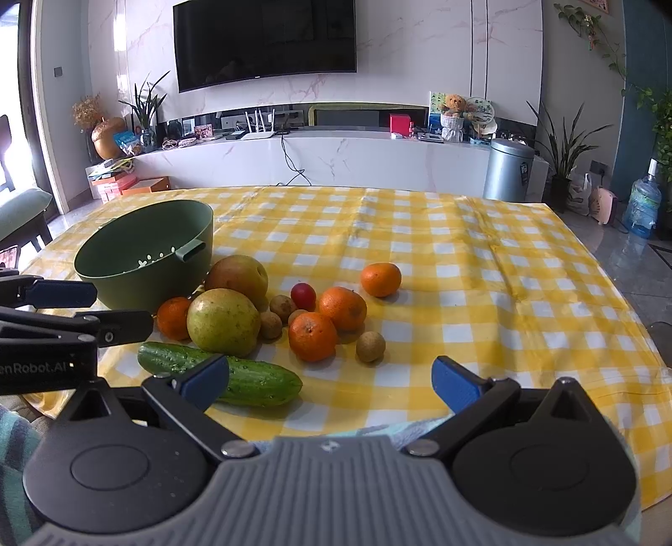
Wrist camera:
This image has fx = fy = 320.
Input: Can you see whether the green bowl at [176, 230] or the cucumber at [255, 384] is farther from the camera?
Output: green bowl
Input: Please work out how wide the small brown speckled round fruit at [369, 345] is. [centimetres]
Output: 2.7
Input: please estimate depth for the small brown speckled round fruit at [369, 345]
[centimetres]
Output: 27.1
